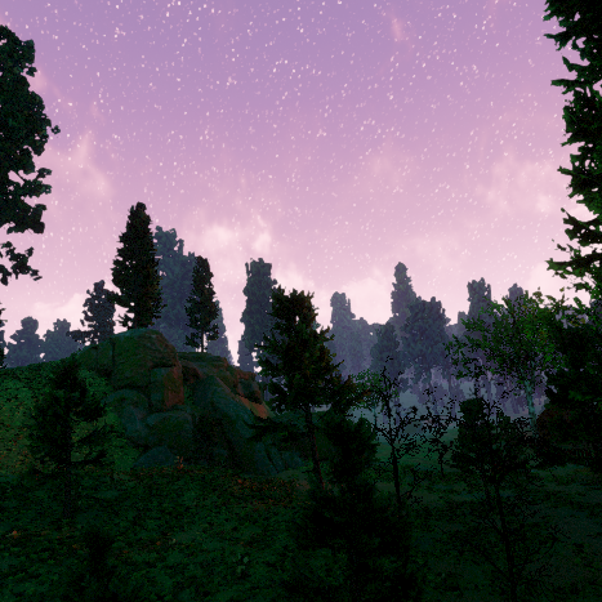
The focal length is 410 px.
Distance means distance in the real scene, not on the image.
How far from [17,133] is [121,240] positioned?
57.0 feet

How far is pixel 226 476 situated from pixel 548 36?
970 inches

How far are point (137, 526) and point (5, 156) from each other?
52506mm

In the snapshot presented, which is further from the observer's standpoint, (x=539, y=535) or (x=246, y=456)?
(x=246, y=456)

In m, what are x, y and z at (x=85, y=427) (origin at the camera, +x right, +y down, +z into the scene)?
(-14.33, 8.57, 27.49)

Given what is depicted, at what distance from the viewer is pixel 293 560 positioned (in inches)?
572

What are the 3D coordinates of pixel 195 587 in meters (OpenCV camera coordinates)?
(-3.40, 9.26, 12.65)

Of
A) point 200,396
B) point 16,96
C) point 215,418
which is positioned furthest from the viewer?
point 16,96

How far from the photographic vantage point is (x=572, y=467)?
3153 centimetres

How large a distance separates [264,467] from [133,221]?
2937cm

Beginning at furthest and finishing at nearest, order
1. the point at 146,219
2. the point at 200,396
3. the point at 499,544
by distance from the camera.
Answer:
the point at 146,219
the point at 200,396
the point at 499,544

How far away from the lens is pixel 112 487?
19.2 meters

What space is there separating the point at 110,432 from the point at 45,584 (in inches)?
236

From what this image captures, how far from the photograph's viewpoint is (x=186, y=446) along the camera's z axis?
28301 millimetres

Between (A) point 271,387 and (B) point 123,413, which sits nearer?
(A) point 271,387

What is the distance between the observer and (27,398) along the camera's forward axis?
1113 inches

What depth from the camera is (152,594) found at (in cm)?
1137

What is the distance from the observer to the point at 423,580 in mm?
7018

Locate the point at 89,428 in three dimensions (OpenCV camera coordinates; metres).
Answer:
(-14.08, 8.66, 27.49)

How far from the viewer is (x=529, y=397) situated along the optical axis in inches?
1655

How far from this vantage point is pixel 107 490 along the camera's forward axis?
18507 mm

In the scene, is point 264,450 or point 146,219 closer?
point 264,450

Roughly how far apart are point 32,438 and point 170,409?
15898 mm
